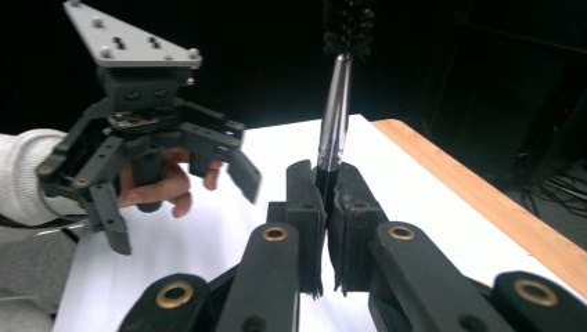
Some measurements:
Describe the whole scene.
A black gripper in the foreground holds a brush with dark bristles and a silver metal section upright over a white surface with a wooden edge. On the left, a person's hand in a white sleeve holds another black gripper device with a pale triangular plate on top. The background is mostly dark, with some cables visible on the right.
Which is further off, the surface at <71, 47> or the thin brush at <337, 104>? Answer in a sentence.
For the surface at <71, 47> versus the thin brush at <337, 104>, the deeper object is the surface at <71, 47>.
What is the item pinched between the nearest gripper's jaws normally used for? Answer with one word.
Brushing
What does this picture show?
A black gripper holds a dark-bristled brush above a white surface while a person's hand operates a similar device on the left.
